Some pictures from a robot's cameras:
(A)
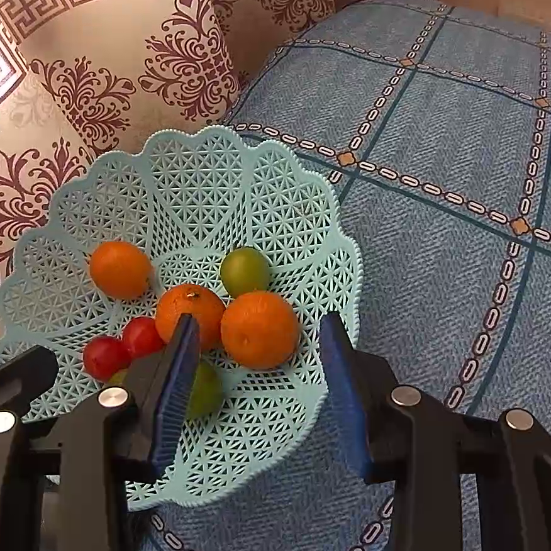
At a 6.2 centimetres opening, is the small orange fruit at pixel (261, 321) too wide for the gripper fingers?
nope
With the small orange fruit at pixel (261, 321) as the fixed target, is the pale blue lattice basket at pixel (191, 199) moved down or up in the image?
down
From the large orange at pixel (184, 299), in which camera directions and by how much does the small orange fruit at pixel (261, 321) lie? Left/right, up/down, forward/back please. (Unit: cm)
3.9 centimetres to the right, 0.7 centimetres down and 1.8 centimetres back
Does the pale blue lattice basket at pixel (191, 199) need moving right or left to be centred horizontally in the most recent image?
right
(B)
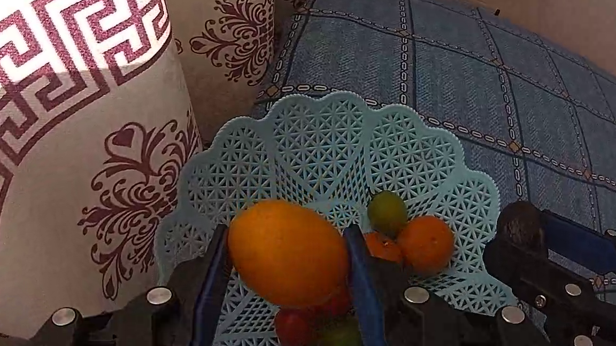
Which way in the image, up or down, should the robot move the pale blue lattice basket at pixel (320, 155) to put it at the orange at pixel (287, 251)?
down
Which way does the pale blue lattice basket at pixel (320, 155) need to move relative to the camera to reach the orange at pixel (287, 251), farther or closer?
closer
